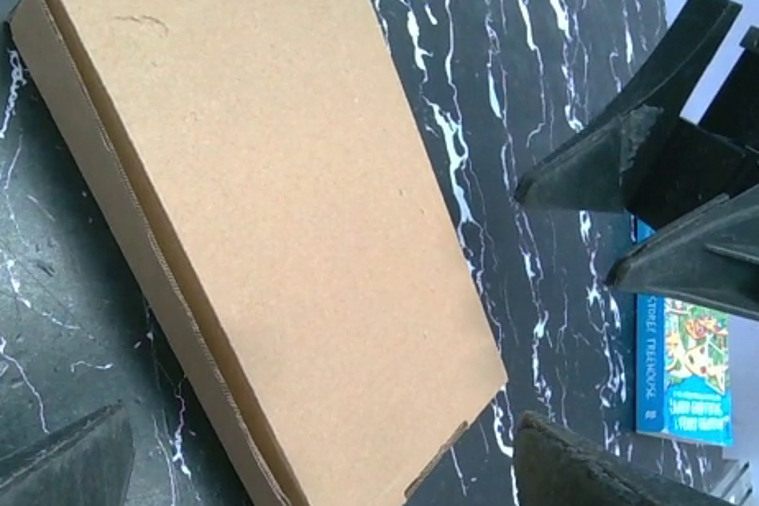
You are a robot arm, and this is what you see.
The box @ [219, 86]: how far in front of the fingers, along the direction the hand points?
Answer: 10.5 centimeters
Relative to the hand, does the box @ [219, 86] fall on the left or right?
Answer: left
